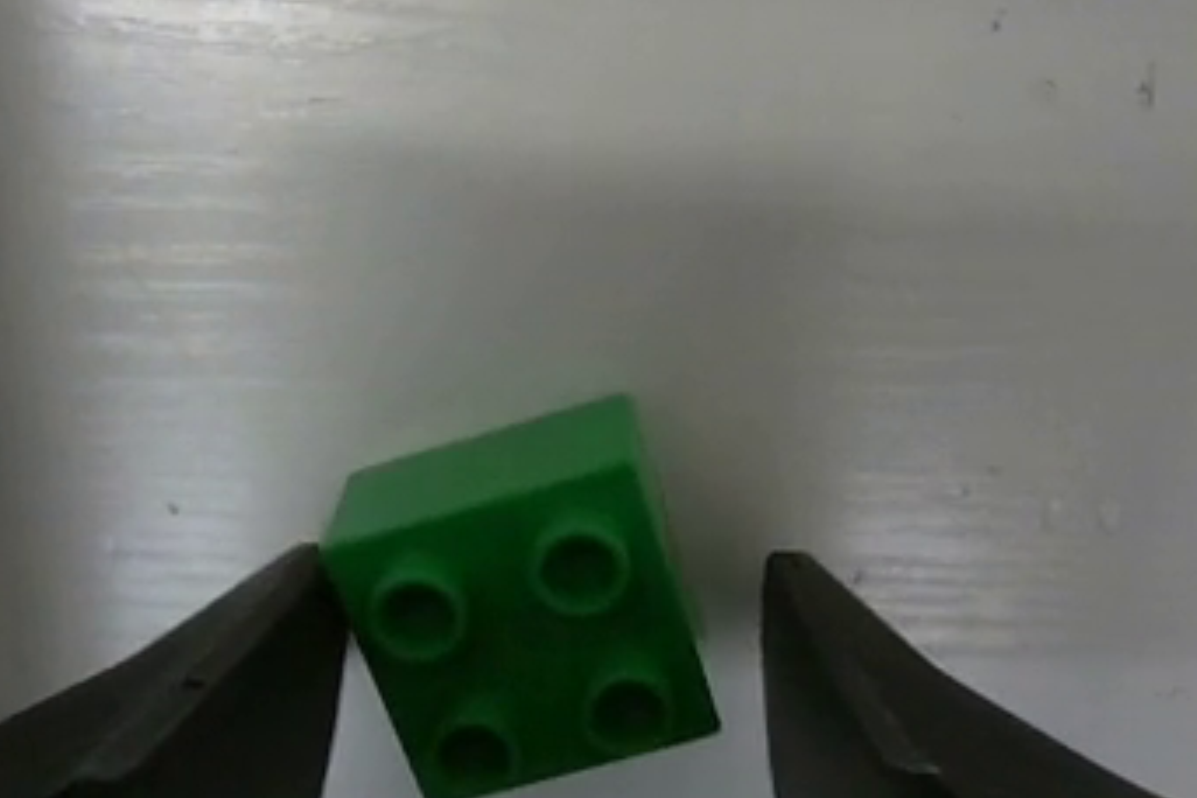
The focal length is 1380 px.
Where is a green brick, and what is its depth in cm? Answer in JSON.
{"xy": [495, 565], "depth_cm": 12.8}
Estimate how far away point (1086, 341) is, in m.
0.14
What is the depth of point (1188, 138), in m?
0.14
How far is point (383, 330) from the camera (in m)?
0.14
